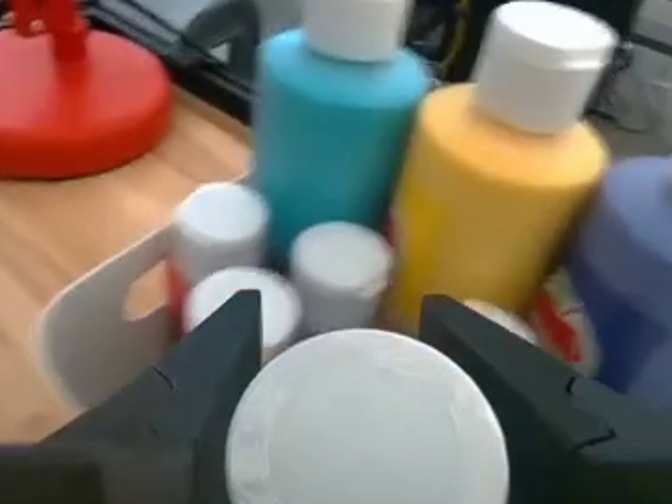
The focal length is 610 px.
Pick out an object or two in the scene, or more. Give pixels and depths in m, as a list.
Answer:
- white-capped bottle (359,443): 0.068 m

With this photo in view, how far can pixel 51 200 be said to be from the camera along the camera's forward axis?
31.2 cm

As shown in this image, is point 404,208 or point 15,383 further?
point 15,383

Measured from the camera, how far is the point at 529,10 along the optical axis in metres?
0.146

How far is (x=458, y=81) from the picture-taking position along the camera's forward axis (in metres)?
2.321

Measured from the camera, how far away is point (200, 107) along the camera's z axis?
1.323 ft

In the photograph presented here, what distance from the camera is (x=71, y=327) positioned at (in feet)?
0.553

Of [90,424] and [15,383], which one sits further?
[15,383]

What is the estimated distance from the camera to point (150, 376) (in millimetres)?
73

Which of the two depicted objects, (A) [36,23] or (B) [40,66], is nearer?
(A) [36,23]

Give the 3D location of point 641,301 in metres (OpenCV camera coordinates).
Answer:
(0.068, 0.011, 0.140)

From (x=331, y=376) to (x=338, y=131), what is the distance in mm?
101

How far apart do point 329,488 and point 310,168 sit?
118mm

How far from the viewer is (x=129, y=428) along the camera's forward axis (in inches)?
2.37

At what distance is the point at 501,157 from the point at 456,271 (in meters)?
0.034

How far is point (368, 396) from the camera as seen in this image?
72 millimetres

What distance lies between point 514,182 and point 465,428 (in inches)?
3.42

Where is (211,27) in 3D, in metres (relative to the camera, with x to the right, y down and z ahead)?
(-0.088, -0.159, 0.418)
